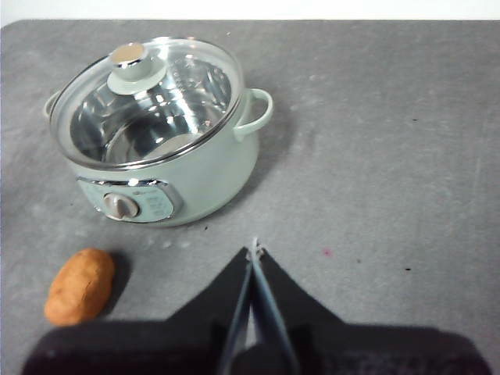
**Should the camera pan right to bring the knob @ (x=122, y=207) to the centre of the shot?**
no

**For the longest reach from an image edge to the potato, should the arm enter from the left or right edge?**
right

**In image coordinates where y increases downward, which object has the smaller y value: the lid or the potato?**
the lid

**Which half of the photo could you skip when looking for the potato, left or right?**
right

